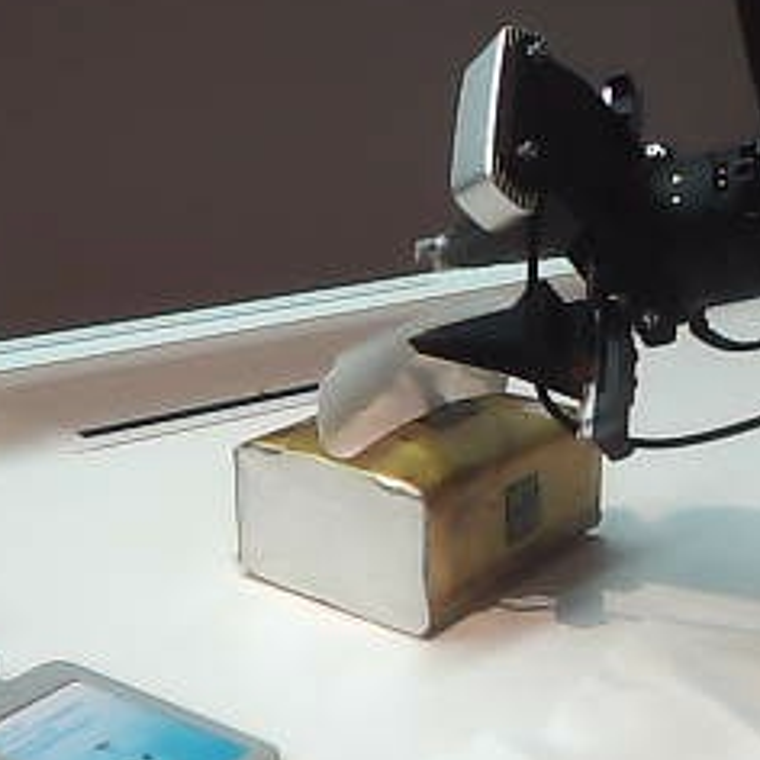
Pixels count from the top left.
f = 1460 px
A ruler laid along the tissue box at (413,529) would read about 161 mm.
